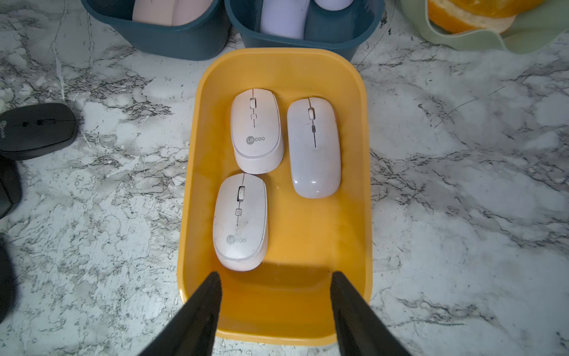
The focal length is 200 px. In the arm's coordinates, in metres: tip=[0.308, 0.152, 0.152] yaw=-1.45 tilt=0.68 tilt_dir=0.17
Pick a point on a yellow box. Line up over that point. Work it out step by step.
Yellow box: pixel (275, 302)
Spot straight below the gripper: (283, 248)
Offset right in the image: about -0.007 m
Offset up in the image: about -0.049 m
Image right, in the arm's axes = (cos(yaw), sin(yaw)) = (cos(-1.45), sin(-1.45)) = (0.121, -0.993)
Image up, in the arm's axes = (-sin(yaw), cos(yaw)) = (0.993, 0.121)
Move = offset right * image right + offset up * image up = -0.007 * (0.121, -0.993) + (-0.049) * (0.993, 0.121) = (-0.050, 0.001) m
Goal = tip + move = (0.308, 0.152) + (-0.050, 0.001) = (0.258, 0.153) m
Length of the move = sqrt((-0.050)^2 + 0.001^2) = 0.050 m
Already lined up (within 0.02 m)? 0.050 >= 0.02, so no
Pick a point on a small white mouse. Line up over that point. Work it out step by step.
Small white mouse: pixel (311, 117)
Spot straight below the gripper: (283, 248)
Offset right in the image: about 0.030 m
Offset up in the image: about 0.129 m
Image right, in the arm's axes = (cos(yaw), sin(yaw)) = (cos(-1.45), sin(-1.45)) = (0.121, -0.993)
Image up, in the arm's axes = (-sin(yaw), cos(yaw)) = (0.993, 0.121)
Move = offset right * image right + offset up * image up = 0.030 * (0.121, -0.993) + 0.129 * (0.993, 0.121) = (0.132, -0.014) m
Goal = tip + move = (0.308, 0.152) + (0.132, -0.014) = (0.440, 0.138) m
Length of the move = sqrt(0.132^2 + (-0.014)^2) = 0.133 m
Already lined up (within 0.02 m)? 0.133 >= 0.02, so no
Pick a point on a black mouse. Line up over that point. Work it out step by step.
Black mouse: pixel (50, 134)
Spot straight below the gripper: (283, 248)
Offset right in the image: about -0.287 m
Offset up in the image: about 0.122 m
Image right, in the arm's axes = (cos(yaw), sin(yaw)) = (cos(-1.45), sin(-1.45)) = (0.121, -0.993)
Image up, in the arm's axes = (-sin(yaw), cos(yaw)) = (0.993, 0.121)
Move = offset right * image right + offset up * image up = -0.287 * (0.121, -0.993) + 0.122 * (0.993, 0.121) = (0.086, 0.300) m
Goal = tip + move = (0.308, 0.152) + (0.086, 0.300) = (0.394, 0.452) m
Length of the move = sqrt(0.086^2 + 0.300^2) = 0.312 m
Already lined up (within 0.02 m)? 0.312 >= 0.02, so no
